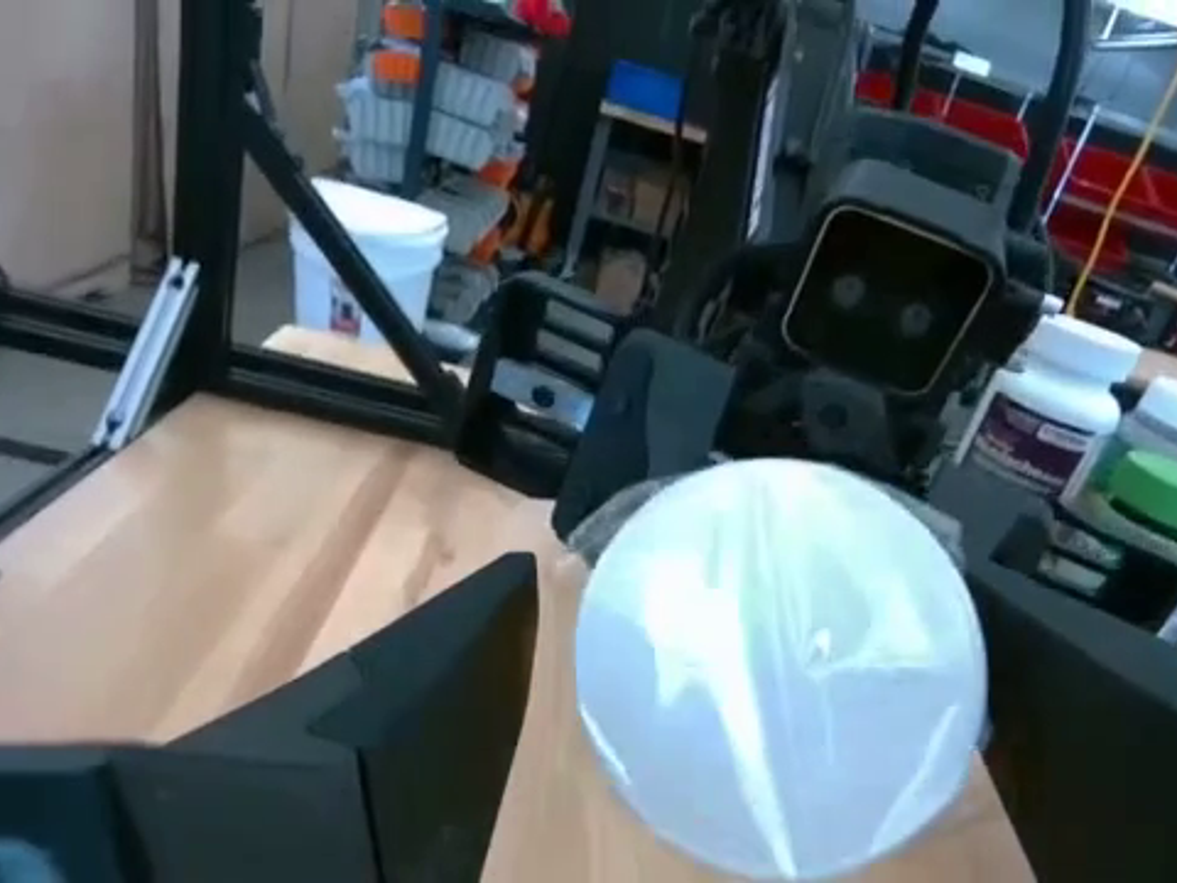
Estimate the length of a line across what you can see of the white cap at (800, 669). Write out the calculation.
Actual size ≈ 4.4 cm
Opposite edges: (577, 669), (986, 669)
Size in pixels = 986 - 577 = 409 px
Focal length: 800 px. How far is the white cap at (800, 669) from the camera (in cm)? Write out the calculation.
Depth = focal length · actual size / size in pixels = 800 · 4.4 / 409 = 8.6 cm
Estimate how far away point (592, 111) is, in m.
4.020
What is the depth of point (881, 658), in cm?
8.3
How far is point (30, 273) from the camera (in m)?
2.220
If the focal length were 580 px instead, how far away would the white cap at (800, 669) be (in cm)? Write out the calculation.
Depth = focal length · actual size / size in pixels = 580 · 4.4 / 409 = 6.2 cm
